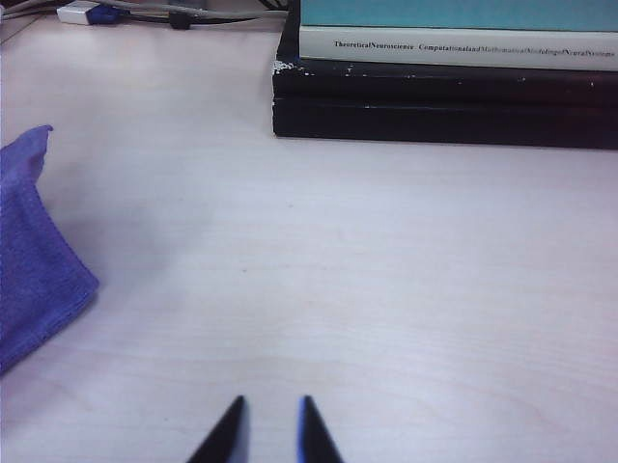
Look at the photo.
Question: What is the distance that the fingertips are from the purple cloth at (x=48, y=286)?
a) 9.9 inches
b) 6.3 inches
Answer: b)

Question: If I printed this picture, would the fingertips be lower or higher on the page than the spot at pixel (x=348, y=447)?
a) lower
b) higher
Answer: b)

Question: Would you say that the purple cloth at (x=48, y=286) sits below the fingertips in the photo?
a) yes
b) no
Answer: b)

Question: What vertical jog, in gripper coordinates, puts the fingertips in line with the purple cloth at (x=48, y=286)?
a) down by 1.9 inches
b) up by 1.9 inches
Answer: a)

